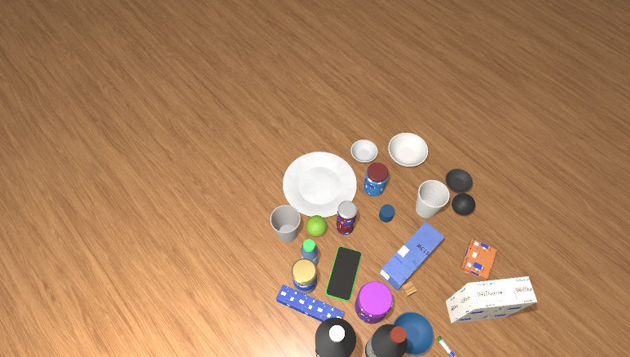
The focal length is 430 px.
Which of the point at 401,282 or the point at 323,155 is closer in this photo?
the point at 401,282

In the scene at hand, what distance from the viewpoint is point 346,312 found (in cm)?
116.2

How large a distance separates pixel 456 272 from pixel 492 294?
0.739ft

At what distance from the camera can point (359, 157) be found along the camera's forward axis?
138.6 centimetres

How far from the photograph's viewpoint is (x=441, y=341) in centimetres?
111.6

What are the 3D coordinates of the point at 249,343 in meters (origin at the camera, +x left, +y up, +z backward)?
(0.172, -0.435, -1.126)

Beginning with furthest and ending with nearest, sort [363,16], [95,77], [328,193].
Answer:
[363,16] → [95,77] → [328,193]

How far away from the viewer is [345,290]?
1182mm

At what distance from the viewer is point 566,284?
1.194 m

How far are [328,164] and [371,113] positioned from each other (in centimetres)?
25.5

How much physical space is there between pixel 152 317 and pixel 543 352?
103.5 centimetres

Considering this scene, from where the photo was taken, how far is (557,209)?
4.269 ft

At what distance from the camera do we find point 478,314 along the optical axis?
1.051m

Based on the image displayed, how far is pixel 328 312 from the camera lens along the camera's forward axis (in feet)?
3.692

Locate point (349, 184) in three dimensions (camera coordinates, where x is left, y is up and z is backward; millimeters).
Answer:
(-107, -19, -1331)

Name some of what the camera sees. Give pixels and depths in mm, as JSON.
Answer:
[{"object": "cup", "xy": [431, 197], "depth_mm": 1294}, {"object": "bowl", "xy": [363, 151], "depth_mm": 1397}, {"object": "box", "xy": [411, 256], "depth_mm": 1169}, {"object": "bottle", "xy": [310, 251], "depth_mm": 1102}]

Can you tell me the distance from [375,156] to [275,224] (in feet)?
1.285

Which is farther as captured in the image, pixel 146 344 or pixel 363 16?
pixel 363 16
